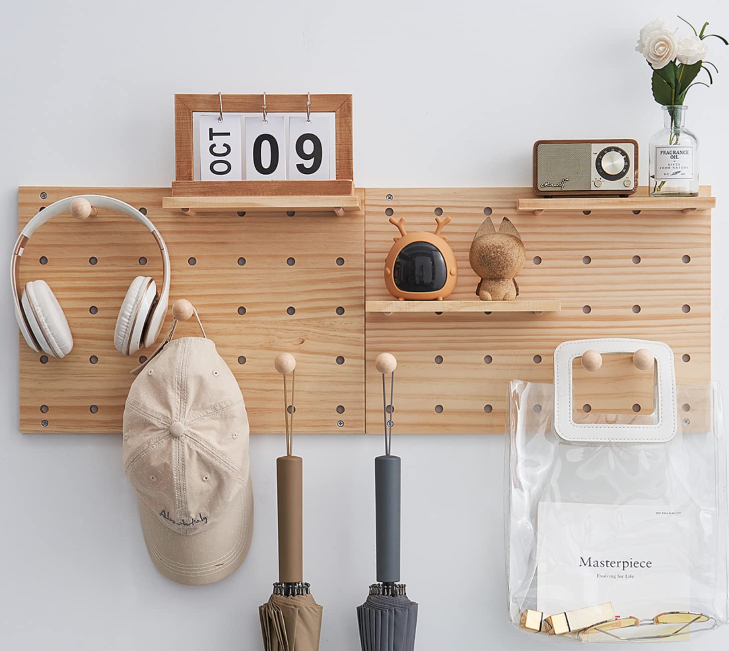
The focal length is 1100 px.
From the viewpoint of this photo, the surface at (x=723, y=516) is 1.23 m away.
The beige baseball cap at pixel (x=191, y=461) is at a depth of 1.18 m.
As the crow flies, the vintage radio at pixel (x=585, y=167) to the beige baseball cap at pixel (x=191, y=461) is 0.53 m.
